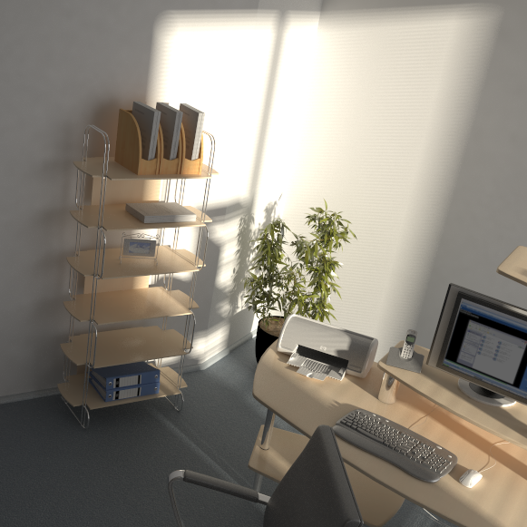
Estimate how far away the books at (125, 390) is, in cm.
446.1
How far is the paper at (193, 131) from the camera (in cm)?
400.7
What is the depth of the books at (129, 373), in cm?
444.5
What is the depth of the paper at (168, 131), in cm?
394.8
